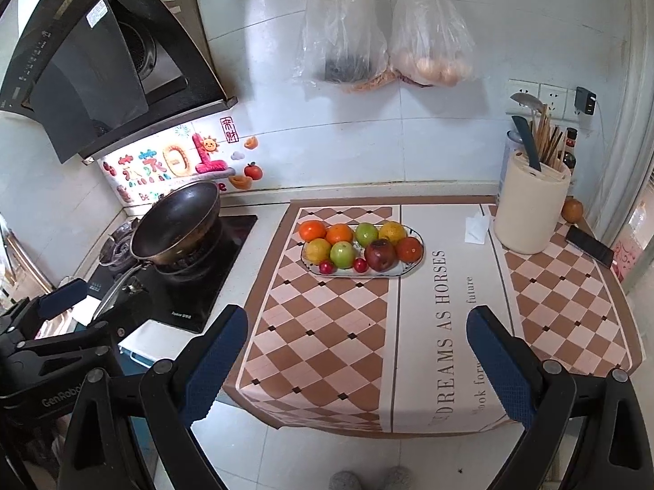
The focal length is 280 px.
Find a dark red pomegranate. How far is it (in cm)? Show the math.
Pixel: (381, 255)
Edges: (373, 241), (388, 269)
Apparent span = sqrt((388 - 373)^2 + (269 - 241)^2) = 32 px
Real span ≈ 6.5 cm
Distance = focal length * real span / apparent span = 280 * 6.5 / 32 = 56.9 cm
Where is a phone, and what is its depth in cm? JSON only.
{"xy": [588, 246], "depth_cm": 53.4}
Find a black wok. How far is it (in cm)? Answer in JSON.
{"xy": [175, 221], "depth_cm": 72.5}
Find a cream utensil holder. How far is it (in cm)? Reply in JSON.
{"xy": [531, 207], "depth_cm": 49.5}
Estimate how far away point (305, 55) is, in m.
0.430
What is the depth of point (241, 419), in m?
1.025
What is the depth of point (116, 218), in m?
0.926
